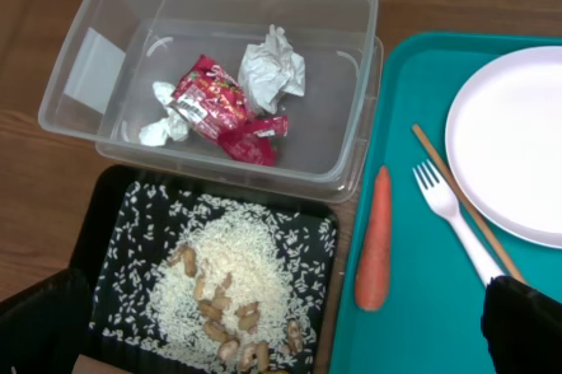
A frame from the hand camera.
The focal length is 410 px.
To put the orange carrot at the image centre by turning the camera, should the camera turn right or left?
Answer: right
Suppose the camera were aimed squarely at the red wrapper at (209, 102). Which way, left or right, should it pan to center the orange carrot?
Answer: right
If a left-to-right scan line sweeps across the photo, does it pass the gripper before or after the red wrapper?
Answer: after
